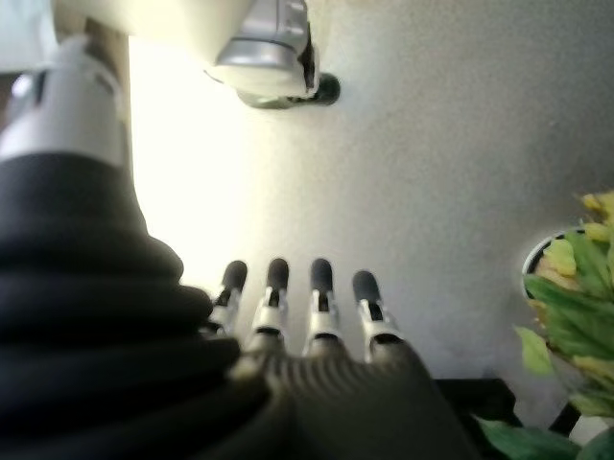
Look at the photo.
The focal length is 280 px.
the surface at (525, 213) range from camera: 534 millimetres.
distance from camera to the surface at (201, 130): 533 millimetres.
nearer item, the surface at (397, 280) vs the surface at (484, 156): The surface at (484, 156).
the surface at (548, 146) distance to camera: 495 millimetres.
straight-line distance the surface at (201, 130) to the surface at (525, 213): 621 millimetres.
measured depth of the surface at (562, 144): 491 millimetres.
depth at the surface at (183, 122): 527 millimetres.
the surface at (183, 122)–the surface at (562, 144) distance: 668 millimetres.
